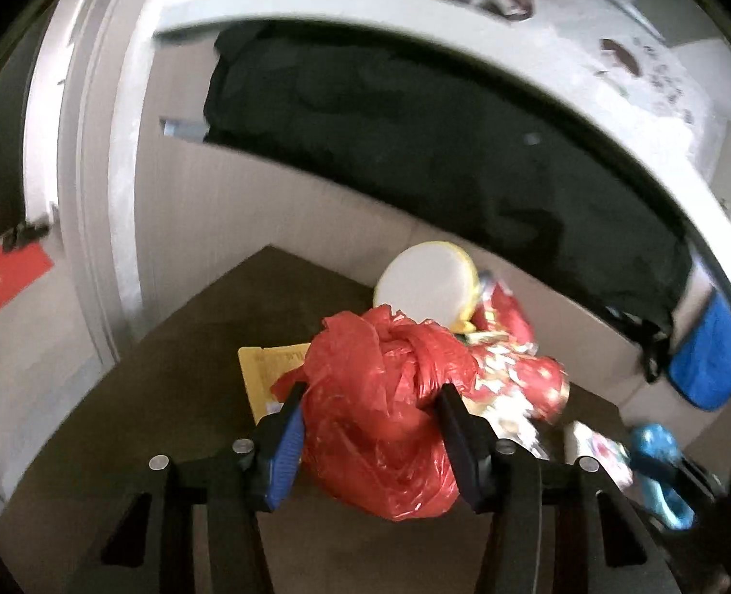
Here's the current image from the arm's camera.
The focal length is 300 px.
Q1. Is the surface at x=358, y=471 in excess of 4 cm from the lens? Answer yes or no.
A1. yes

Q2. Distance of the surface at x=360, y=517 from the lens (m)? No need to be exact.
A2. 0.14

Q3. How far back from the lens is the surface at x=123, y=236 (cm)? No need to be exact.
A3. 43

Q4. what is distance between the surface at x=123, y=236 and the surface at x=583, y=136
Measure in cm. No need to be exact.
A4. 72

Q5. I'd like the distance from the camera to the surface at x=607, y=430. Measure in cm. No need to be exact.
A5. 28

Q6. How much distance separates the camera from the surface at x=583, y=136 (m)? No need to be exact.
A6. 0.21

